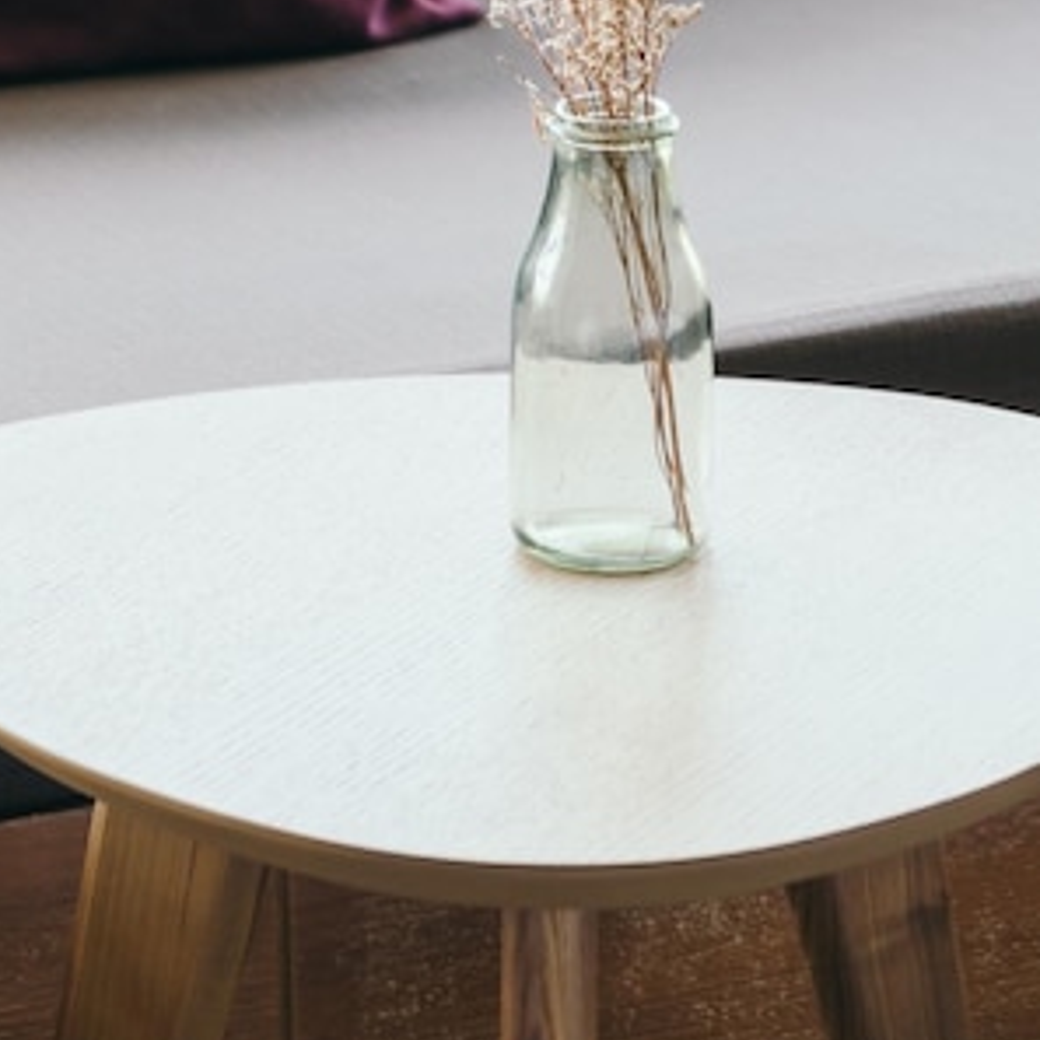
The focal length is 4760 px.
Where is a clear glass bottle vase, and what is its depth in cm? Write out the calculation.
Location: (611, 355)
Edges: (611, 120), (611, 572)
Apparent size = 572 - 120 = 452 px
True size ≈ 13.9 cm
Depth = focal length × true size / apparent size = 4760 × 13.9 / 452 = 146.4 cm
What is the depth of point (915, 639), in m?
1.428
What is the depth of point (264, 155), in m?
1.978
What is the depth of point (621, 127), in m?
1.444
